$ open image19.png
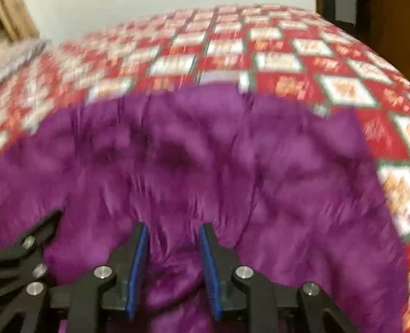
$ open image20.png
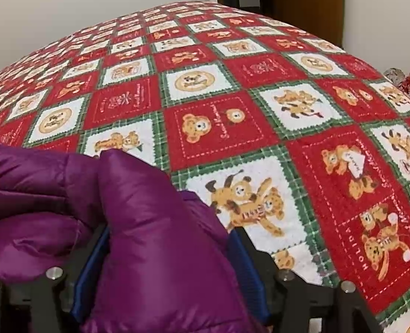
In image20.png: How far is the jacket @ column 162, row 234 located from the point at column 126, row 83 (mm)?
274
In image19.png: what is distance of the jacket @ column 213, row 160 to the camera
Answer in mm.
178
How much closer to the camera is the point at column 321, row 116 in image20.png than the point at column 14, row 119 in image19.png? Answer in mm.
197
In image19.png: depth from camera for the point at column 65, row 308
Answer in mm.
56
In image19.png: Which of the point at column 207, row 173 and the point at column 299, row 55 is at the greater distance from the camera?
point at column 299, row 55
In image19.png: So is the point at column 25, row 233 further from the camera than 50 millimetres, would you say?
yes
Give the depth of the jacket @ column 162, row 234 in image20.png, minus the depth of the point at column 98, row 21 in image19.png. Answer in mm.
-1471
